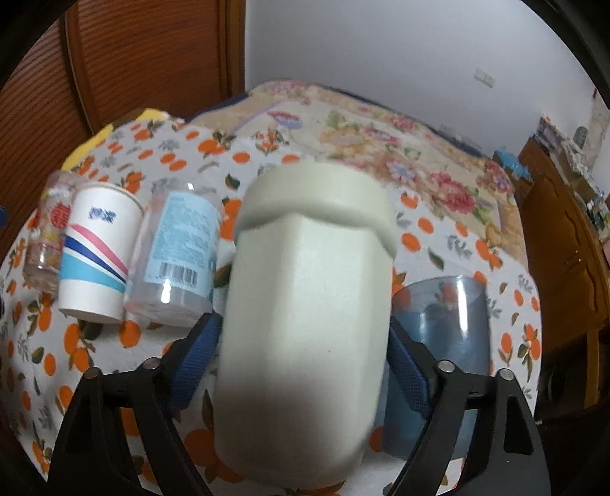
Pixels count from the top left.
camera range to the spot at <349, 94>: 100cm.
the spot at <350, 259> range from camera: 8cm.
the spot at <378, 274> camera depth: 9cm.
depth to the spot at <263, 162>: 23cm.
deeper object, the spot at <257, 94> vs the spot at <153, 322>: The spot at <257, 94>.
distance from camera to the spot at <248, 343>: 8cm.
